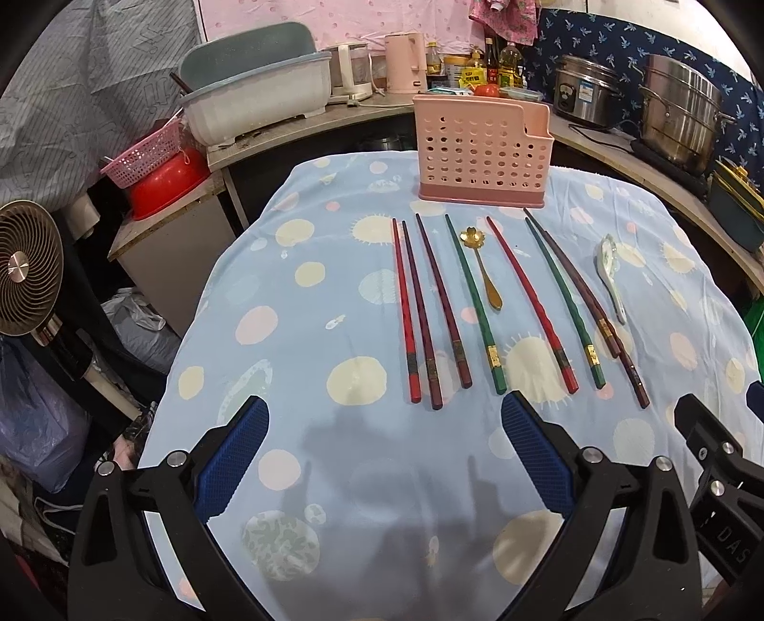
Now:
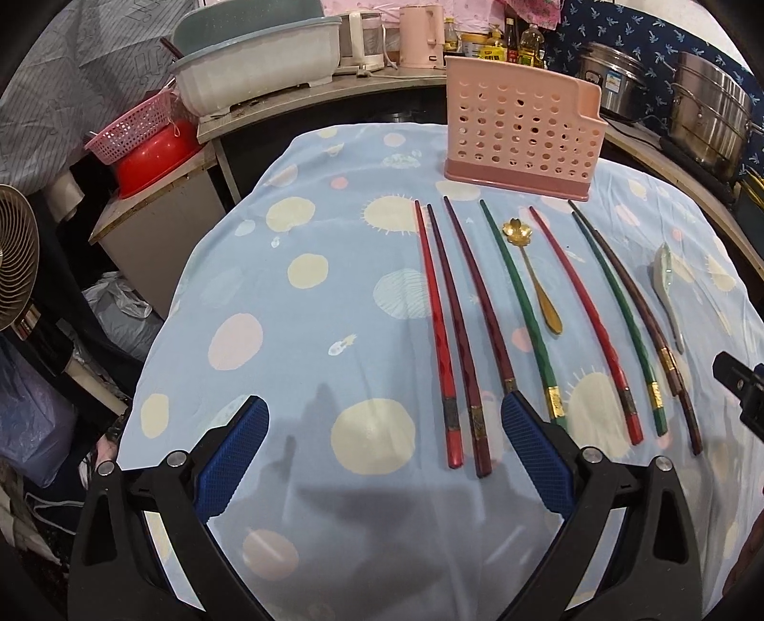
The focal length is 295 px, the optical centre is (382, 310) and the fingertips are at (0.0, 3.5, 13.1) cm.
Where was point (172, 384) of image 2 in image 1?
[205, 360]
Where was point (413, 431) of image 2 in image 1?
[385, 377]
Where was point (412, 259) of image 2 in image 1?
[388, 262]
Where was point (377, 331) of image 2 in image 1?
[361, 313]
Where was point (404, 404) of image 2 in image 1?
[379, 360]
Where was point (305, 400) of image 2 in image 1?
[308, 361]
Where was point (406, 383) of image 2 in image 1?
[380, 346]
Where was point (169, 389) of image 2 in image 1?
[202, 363]
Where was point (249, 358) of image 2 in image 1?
[267, 335]
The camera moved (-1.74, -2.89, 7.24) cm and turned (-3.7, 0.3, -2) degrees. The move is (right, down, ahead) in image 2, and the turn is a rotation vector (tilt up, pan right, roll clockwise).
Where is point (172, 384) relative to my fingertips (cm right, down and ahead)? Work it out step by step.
In image 1: (205, 360)
Lens distortion: too large to triangulate
Depth ≈ 16.8 cm
Right of the camera ≈ -15.2 cm
Down from the camera ≈ 5.3 cm
From the fingertips = (right, down, depth) − fingertips = (-15.2, 5.3, 16.8) − (0.0, 3.5, 13.1) = (-15.2, 1.8, 3.7) cm
Between the fingers? no
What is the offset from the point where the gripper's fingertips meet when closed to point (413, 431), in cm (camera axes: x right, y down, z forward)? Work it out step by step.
In image 1: (385, 377)
Lens distortion: too large to triangulate
Depth ≈ 14.9 cm
Right of the camera ≈ 1.7 cm
Down from the camera ≈ 6.5 cm
From the fingertips = (right, down, depth) − fingertips = (1.7, 6.5, 14.9) − (0.0, 3.5, 13.1) = (1.7, 3.0, 1.8) cm
Between the fingers? no
